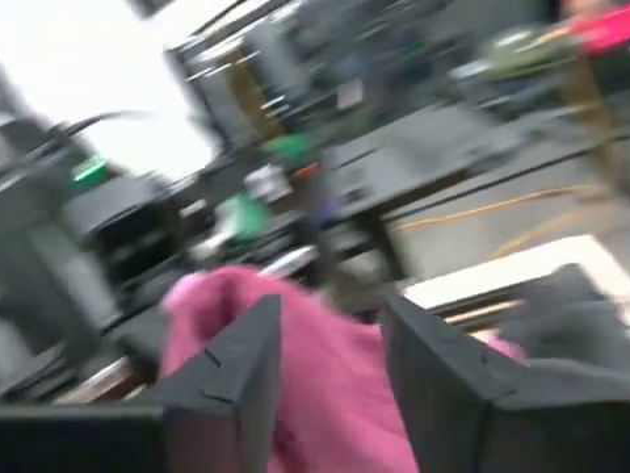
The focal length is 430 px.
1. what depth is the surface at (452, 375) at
6.8 centimeters
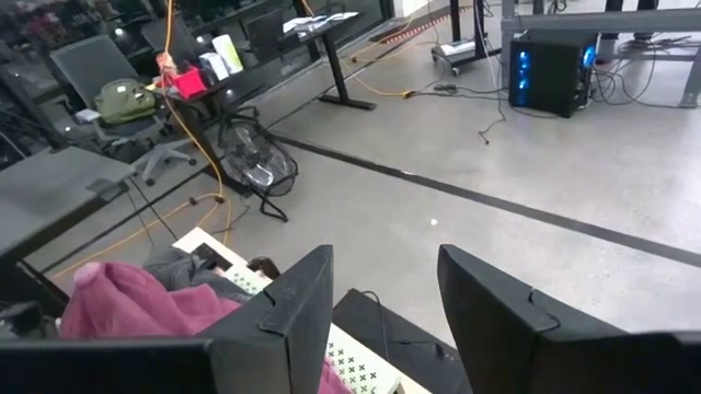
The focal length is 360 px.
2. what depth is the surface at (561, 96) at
235.9 centimeters
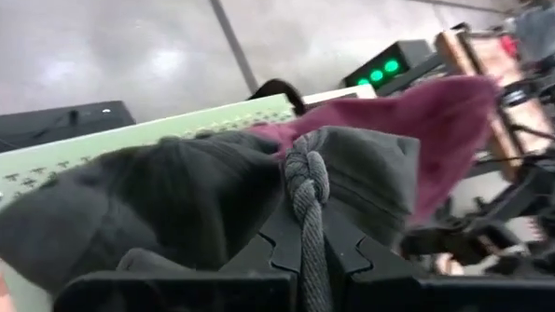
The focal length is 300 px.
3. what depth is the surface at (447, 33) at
144.3 centimeters
